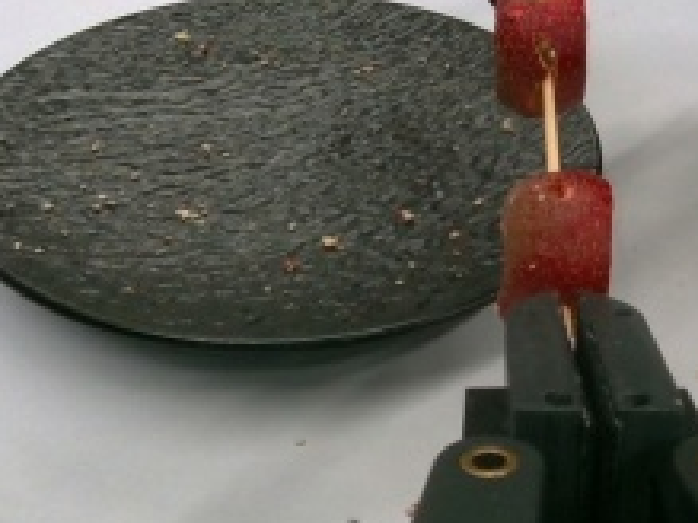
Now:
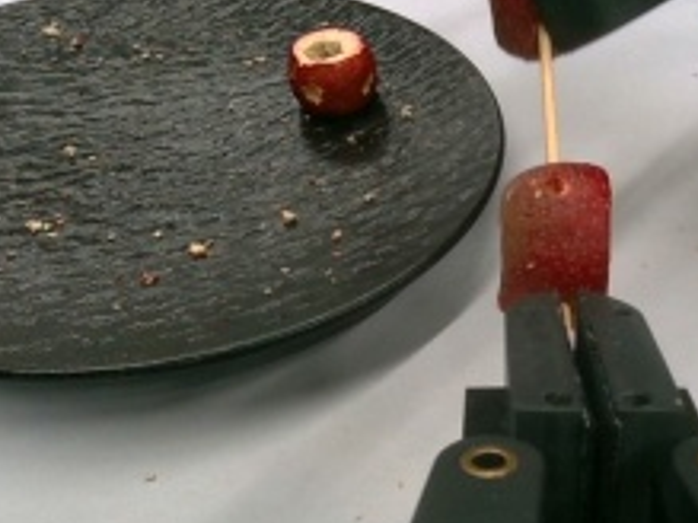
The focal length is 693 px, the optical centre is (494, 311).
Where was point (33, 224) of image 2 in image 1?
[182, 213]
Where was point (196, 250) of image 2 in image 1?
[327, 243]
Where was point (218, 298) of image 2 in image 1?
[355, 286]
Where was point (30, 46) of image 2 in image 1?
[164, 50]
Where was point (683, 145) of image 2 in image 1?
out of view
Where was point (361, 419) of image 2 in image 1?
hidden
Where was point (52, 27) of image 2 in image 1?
[183, 33]
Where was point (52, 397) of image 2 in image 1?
[207, 367]
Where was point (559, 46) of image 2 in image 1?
moved
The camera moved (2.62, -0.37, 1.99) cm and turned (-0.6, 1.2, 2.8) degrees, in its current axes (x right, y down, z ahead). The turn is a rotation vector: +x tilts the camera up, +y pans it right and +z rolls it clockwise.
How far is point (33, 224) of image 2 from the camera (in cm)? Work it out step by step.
In image 1: (182, 213)
Lens distortion: small
Corrected for the turn = (182, 213) rotated by (0.6, -1.2, -2.8) degrees = (159, 220)
Shift in x = 159 - 33 = 126 px
Pixels from centre = 159 - 494 = -335 px
Depth = (focal length * move right - pixels from centre * move ahead) / shift = (693 * 2.62 - (-335) * 1.99) / 126 = (1815.66 - (-666.65)) / 126 = 2482.31 / 126 = 19.7 cm
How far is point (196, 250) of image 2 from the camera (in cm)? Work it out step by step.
In image 1: (327, 243)
Lens distortion: small
Corrected for the turn = (327, 243) rotated by (0.6, -1.2, -2.8) degrees = (308, 244)
Shift in x = 308 - 196 = 112 px
Pixels from centre = 308 - 494 = -186 px
Depth = (focal length * move right - pixels from centre * move ahead) / shift = (693 * 2.62 - (-186) * 1.99) / 112 = (1815.66 - (-370.14)) / 112 = 2185.8 / 112 = 19.5 cm
